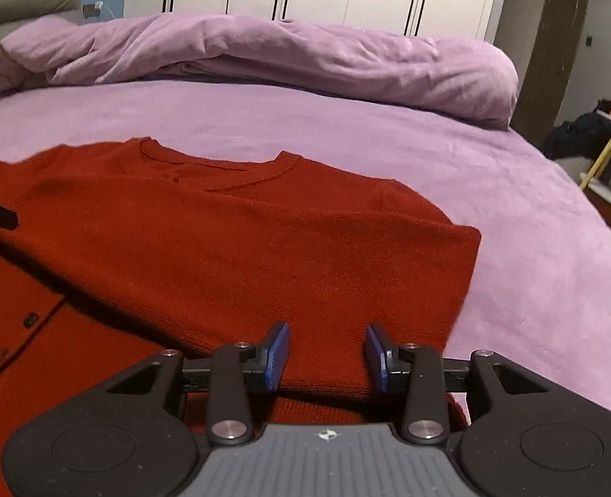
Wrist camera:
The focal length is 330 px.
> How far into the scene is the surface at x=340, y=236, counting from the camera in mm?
208 millimetres
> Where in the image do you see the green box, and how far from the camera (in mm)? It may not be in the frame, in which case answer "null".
null
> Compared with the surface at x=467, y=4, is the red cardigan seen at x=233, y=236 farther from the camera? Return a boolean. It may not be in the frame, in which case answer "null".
false
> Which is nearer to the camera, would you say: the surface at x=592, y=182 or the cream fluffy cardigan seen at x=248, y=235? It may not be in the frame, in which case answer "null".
null
